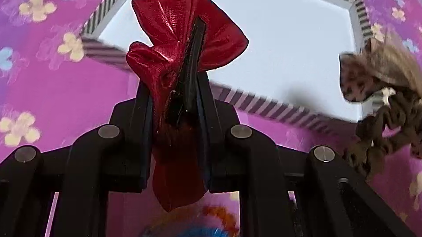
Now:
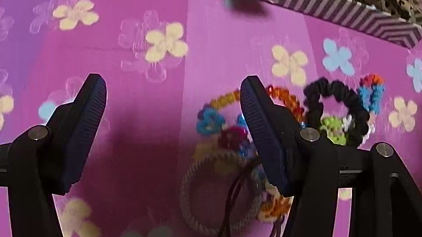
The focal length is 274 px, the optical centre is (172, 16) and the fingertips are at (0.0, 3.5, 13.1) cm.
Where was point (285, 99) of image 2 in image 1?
[222, 217]
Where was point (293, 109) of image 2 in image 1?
[228, 227]
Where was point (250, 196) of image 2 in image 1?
out of view
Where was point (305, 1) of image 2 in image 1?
[245, 102]
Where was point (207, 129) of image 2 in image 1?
out of view
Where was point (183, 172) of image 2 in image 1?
out of view
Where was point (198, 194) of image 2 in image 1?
out of view
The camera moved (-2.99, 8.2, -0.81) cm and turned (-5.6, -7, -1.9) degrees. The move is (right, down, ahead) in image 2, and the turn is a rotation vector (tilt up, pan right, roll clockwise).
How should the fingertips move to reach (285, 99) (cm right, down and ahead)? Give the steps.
Same point in image 1: (222, 217)
Lens distortion: too large to triangulate
Depth ≈ 19.1 cm
Right of the camera ≈ 8.7 cm
Down from the camera ≈ 6.4 cm
From the fingertips = (right, down, depth) - fingertips = (8.7, 6.4, 19.1) - (0.0, 3.5, 13.1) = (8.7, 2.9, 6.0) cm
Between the fingers? no
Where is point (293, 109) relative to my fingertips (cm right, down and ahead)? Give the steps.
Same point in image 1: (228, 227)
Lens distortion: too large to triangulate
Depth ≈ 18.3 cm
Right of the camera ≈ 9.1 cm
Down from the camera ≈ 7.0 cm
From the fingertips = (right, down, depth) - fingertips = (9.1, 7.0, 18.3) - (0.0, 3.5, 13.1) = (9.1, 3.5, 5.2) cm
Between the fingers? no
